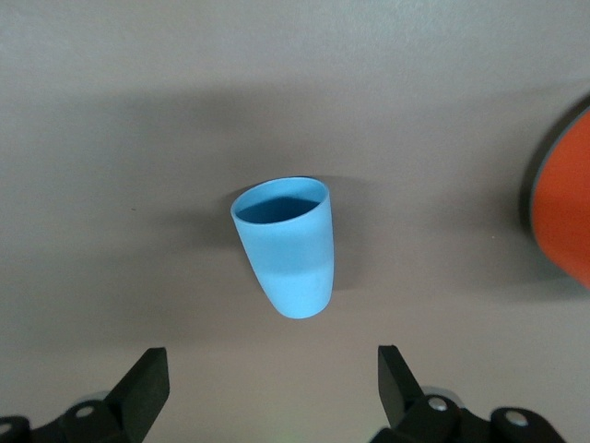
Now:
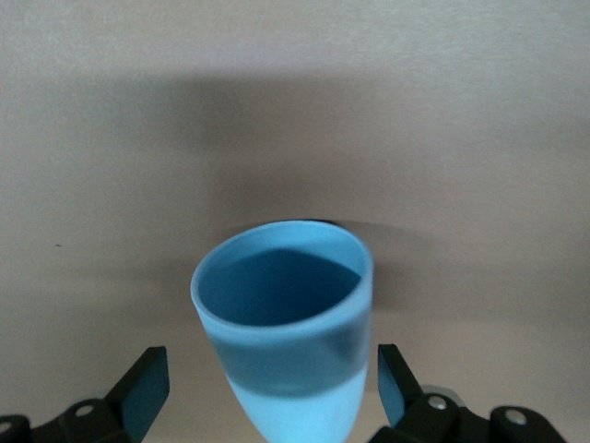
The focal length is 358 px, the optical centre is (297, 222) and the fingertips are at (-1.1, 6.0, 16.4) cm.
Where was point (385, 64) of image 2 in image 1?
[325, 80]
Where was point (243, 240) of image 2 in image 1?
[255, 191]
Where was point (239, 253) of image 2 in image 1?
[253, 200]
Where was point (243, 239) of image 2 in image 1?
[255, 191]
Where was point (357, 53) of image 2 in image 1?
[306, 73]
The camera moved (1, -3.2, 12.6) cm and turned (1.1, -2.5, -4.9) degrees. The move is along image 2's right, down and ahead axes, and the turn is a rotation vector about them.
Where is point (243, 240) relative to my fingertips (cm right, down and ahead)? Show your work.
In image 1: (255, 191)
Lens distortion: small
With the camera's turn undone = (255, 191) rotated by (-1.1, 2.5, 4.9) degrees = (273, 195)
Disparity in y = 195 - 240 = -45 px
Pixels from centre = 195 - 222 = -27 px
Depth = (focal length · move down - pixels from centre · move ahead) / disparity = (358 · (-3.2) - (-27) · 12.6) / (-45) = (-1145.6 - (-340.2)) / (-45) = -805.4 / (-45) = 17.9 cm
Right of the camera = (x - centre x) · depth / focal length = (243 - 297) · 17.9 / 358 = -2.7 cm
Down from the camera = (y - centre y) · depth / focal length = (240 - 222) · 17.9 / 358 = 0.9 cm
Offset = (right, down, depth) - fingertips = (-2.7, 0.9, 17.9) - (-1.1, 6.0, 16.4) = (-1.6, -5.1, 1.5) cm
Between the fingers? no
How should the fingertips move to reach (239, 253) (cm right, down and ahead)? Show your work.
In image 1: (253, 200)
Lens distortion: small
With the camera's turn undone = (253, 200) rotated by (-1.1, 2.5, 4.9) degrees = (271, 204)
Disparity in y = 204 - 253 = -49 px
Pixels from centre = 204 - 222 = -18 px
Depth = (focal length · move down - pixels from centre · move ahead) / disparity = (358 · (-3.2) - (-18) · 12.6) / (-49) = (-1145.6 - (-226.8)) / (-49) = -918.8 / (-49) = 18.8 cm
Right of the camera = (x - centre x) · depth / focal length = (239 - 297) · 18.8 / 358 = -3.0 cm
Down from the camera = (y - centre y) · depth / focal length = (253 - 222) · 18.8 / 358 = 1.6 cm
Offset = (right, down, depth) - fingertips = (-3.0, 1.6, 18.8) - (-1.1, 6.0, 16.4) = (-1.9, -4.4, 2.4) cm
Between the fingers? no
